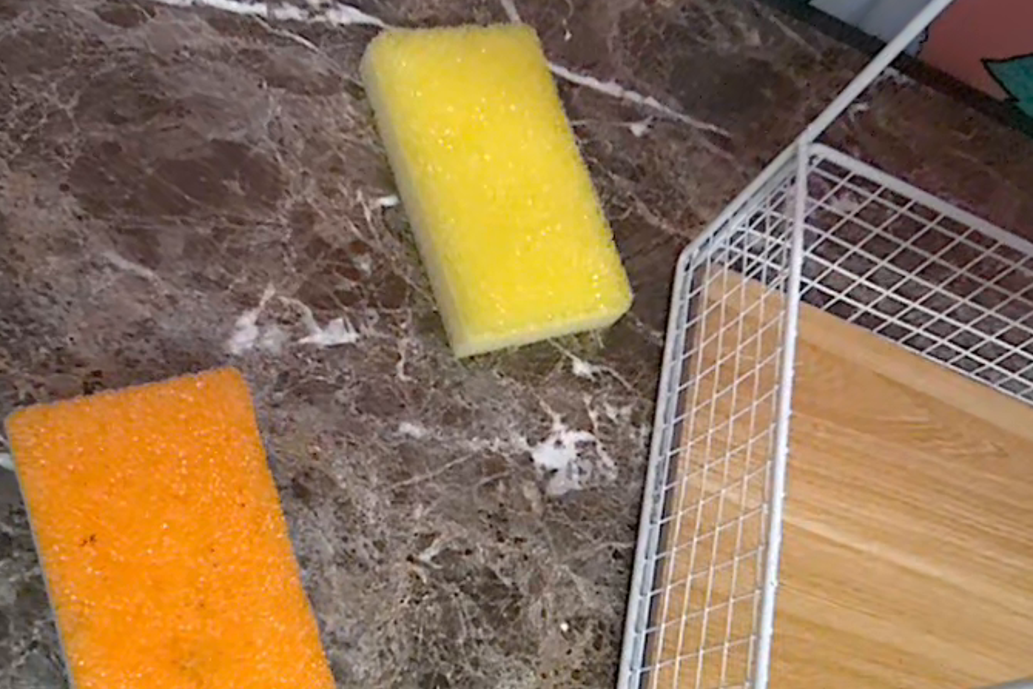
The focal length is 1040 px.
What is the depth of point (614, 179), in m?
0.428
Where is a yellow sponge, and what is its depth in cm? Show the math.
Pixel: (514, 236)
Edges: (443, 28), (547, 336)
Apparent size = sqrt((547 - 443)^2 + (336 - 28)^2) = 325 px
Actual size: about 11.7 cm
Distance from the camera = focal length * actual size / apparent size = 1040 * 11.7 / 325 = 37.4 cm
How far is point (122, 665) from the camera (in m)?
0.285
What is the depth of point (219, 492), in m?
0.308
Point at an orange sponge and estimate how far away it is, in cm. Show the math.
Pixel: (154, 506)
Edges: (59, 629), (294, 559)
Apparent size = sqrt((294 - 59)^2 + (629 - 559)^2) = 245 px
Actual size: about 6.6 cm
Distance from the camera = focal length * actual size / apparent size = 1040 * 6.6 / 245 = 28.0 cm
